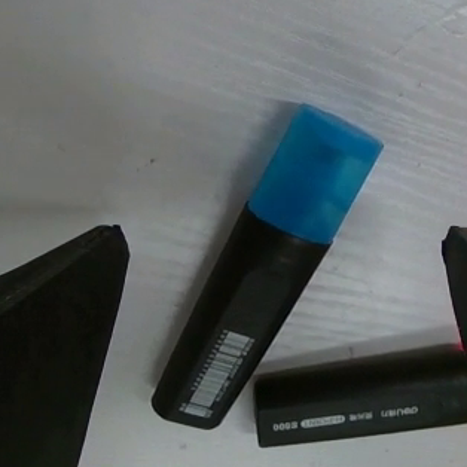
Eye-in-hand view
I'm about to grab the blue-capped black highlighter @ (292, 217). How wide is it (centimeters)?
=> About 2.5 centimeters.
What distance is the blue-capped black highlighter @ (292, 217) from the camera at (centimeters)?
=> It's about 15.4 centimeters away.
